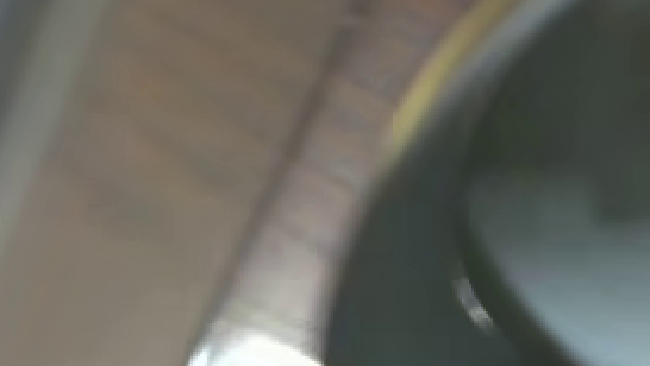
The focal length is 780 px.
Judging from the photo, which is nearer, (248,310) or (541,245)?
(541,245)

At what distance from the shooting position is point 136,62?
17.6cm

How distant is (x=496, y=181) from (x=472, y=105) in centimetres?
1.5

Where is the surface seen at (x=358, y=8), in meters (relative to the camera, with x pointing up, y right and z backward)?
(0.037, 0.007, -0.161)

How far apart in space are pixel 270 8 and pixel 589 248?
0.082m

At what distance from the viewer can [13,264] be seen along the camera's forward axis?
0.190m

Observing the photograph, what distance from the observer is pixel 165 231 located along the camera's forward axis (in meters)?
0.179

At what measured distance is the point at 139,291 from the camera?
0.600ft

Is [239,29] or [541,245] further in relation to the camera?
[239,29]

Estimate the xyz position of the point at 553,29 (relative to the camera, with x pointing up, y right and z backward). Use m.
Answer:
(0.028, 0.042, -0.140)

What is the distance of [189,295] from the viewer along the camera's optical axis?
0.180 m

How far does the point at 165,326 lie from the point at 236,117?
52 mm

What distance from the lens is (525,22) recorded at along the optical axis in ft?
0.476

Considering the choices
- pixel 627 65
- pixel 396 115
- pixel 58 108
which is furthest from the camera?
pixel 58 108

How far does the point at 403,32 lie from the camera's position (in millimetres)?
159

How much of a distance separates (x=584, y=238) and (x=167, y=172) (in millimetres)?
92

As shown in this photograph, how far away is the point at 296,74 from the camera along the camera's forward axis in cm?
16.6

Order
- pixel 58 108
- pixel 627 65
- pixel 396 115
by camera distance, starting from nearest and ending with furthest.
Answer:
1. pixel 627 65
2. pixel 396 115
3. pixel 58 108

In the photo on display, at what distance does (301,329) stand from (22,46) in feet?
0.298

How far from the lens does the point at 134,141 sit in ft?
0.584

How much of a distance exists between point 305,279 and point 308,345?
0.60 inches

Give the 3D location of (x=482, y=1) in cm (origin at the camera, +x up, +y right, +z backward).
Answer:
(3.7, 3.2, -15.4)
